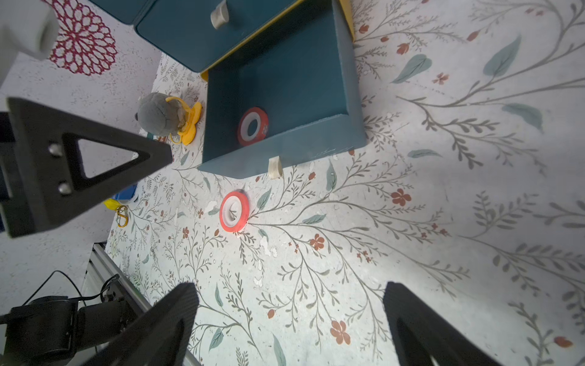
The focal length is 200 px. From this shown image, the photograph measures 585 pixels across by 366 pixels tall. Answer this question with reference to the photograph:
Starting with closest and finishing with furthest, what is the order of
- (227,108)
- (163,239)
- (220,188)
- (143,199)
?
(227,108) < (220,188) < (163,239) < (143,199)

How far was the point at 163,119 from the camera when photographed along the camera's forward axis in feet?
1.29

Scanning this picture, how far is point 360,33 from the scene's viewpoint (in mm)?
235

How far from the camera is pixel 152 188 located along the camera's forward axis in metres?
0.46

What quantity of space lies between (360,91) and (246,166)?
0.15 m

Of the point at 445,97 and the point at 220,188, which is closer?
the point at 445,97

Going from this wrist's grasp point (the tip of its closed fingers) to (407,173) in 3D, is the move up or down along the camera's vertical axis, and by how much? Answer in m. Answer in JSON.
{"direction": "up", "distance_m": 0.055}

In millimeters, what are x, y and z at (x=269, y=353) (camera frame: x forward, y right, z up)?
(219, -22, -175)

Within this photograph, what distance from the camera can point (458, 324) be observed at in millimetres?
143

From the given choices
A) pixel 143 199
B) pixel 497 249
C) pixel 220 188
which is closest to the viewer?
pixel 497 249

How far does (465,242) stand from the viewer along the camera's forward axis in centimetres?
15.0

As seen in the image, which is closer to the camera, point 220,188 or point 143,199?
point 220,188

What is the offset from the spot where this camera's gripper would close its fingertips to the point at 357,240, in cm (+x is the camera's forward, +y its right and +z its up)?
(9.7, 6.3, -0.3)

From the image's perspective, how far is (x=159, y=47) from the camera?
22.8 centimetres

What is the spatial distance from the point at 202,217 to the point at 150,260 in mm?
170

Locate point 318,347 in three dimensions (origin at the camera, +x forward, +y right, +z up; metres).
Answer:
(0.193, 0.027, -0.148)

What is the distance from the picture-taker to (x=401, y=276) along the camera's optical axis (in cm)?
16.8

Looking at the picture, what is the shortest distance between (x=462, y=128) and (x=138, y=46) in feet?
2.78

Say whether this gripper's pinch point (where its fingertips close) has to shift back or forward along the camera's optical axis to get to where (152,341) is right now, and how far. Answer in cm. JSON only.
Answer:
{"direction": "back", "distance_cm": 2.6}

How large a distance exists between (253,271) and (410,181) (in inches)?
7.82

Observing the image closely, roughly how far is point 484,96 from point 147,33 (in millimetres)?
314

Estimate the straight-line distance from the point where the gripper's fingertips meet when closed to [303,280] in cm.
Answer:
12.9

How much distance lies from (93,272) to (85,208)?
0.63 m

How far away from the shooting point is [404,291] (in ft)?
0.28

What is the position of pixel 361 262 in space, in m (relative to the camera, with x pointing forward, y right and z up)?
(0.187, 0.065, -0.071)

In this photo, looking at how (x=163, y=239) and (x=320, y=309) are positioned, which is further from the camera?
(x=163, y=239)

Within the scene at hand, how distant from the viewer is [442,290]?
0.496ft
